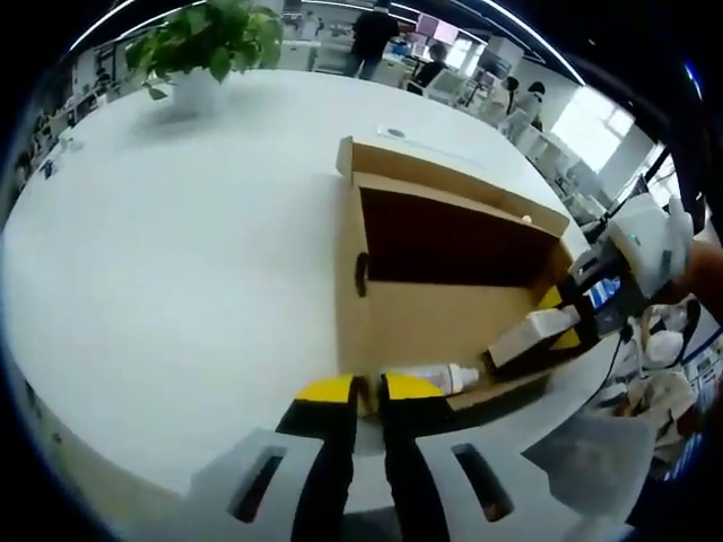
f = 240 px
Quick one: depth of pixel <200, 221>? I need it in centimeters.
21.7 cm
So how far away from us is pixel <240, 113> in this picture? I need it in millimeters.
381 mm
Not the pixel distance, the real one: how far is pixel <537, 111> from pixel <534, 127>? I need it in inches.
47.9 in
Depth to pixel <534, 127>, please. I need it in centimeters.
299.8 cm
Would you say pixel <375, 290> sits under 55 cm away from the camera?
yes
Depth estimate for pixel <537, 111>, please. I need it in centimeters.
211.7 cm
